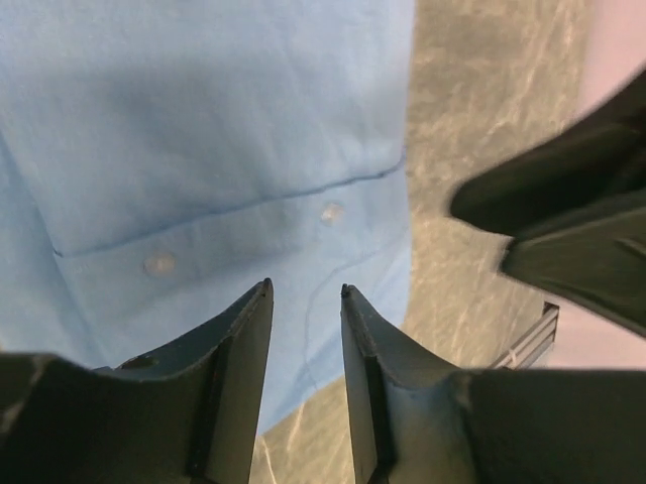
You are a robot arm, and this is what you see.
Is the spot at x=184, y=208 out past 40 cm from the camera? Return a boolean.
false
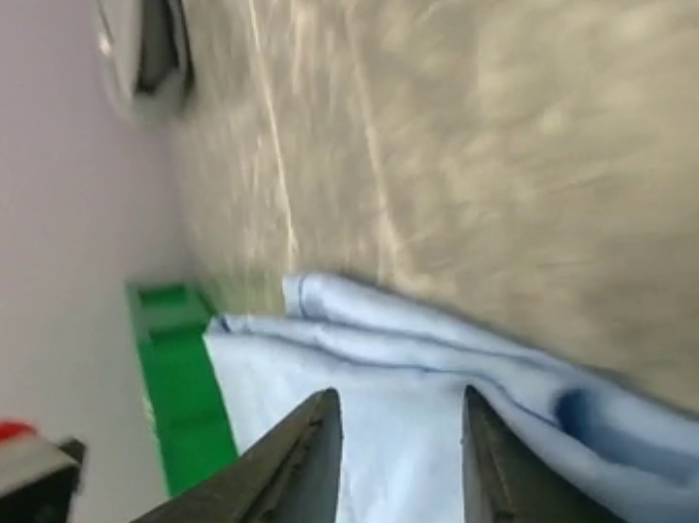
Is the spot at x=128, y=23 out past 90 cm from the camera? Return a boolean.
false
